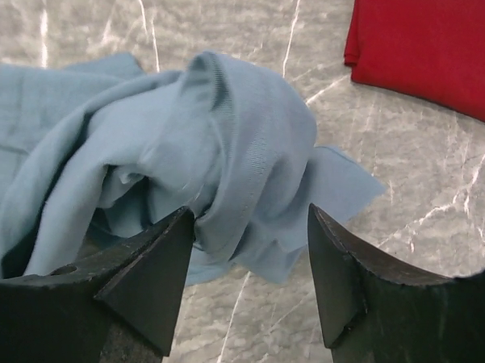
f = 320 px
1. side-to-side offset of the cloth at 432,41 from fingertips
(A) 21.7 cm left
(B) 21.7 cm right
B
2. Looking down the gripper's axis, how far ahead of the tips is the cloth at 432,41?
(A) 16.1 cm
(B) 29.7 cm
(C) 101.3 cm
(D) 54.9 cm
B
